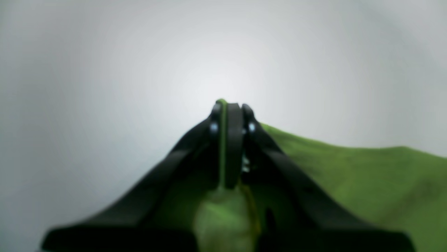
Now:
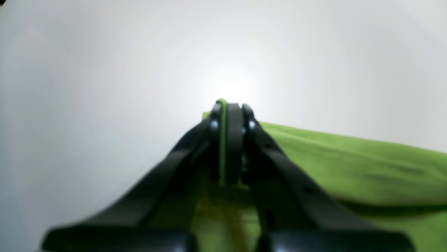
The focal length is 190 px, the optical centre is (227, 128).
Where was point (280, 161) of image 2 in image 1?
on the gripper
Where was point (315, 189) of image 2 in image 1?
on the gripper
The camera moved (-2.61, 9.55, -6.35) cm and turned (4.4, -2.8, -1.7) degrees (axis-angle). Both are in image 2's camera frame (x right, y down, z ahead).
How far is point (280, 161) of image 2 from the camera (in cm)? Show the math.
Match in image 1: it moves with the camera, so can't triangulate
Estimated depth ≈ 7.7 cm
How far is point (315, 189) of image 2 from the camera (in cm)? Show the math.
Match in image 1: it moves with the camera, so can't triangulate
Estimated depth ≈ 6.2 cm
